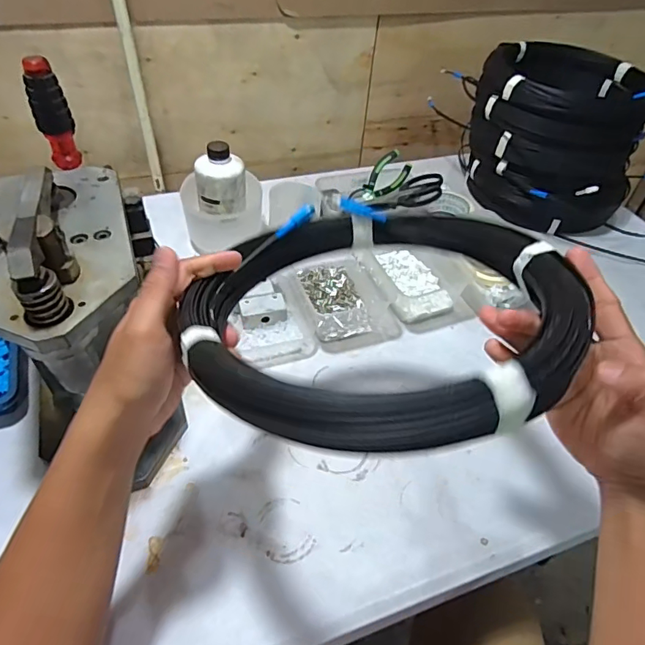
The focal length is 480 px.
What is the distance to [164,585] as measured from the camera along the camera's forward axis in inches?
17.18

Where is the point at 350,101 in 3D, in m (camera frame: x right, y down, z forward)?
(0.060, -0.464, 0.998)

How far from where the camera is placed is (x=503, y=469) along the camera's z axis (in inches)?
21.08

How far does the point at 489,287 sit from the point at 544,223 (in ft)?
0.877

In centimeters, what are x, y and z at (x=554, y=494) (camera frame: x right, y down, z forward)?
(24.7, 18.3, 50.6)

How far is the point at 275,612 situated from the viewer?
0.424 meters

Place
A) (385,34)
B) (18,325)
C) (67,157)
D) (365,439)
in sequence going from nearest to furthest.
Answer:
(365,439) < (18,325) < (67,157) < (385,34)

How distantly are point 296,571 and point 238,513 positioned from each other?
83 millimetres

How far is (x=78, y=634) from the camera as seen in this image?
307mm

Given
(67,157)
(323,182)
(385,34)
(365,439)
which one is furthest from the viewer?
(385,34)

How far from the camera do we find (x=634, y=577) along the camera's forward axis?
318 mm

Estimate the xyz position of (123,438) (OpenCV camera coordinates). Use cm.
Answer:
(-13.1, 7.6, 31.3)

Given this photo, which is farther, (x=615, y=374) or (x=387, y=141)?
(x=387, y=141)

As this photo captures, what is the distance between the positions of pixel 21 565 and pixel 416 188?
2.235 ft

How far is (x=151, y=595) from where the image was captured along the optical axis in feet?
1.409

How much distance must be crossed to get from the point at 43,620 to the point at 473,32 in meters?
1.137

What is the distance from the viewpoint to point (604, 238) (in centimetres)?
83.1

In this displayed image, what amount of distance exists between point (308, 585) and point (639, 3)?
4.320ft

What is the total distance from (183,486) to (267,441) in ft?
0.332

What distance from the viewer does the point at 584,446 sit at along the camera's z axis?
35.0 centimetres

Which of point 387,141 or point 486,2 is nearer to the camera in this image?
point 486,2

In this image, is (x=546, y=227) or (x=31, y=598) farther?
(x=546, y=227)

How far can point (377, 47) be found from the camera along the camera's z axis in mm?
931
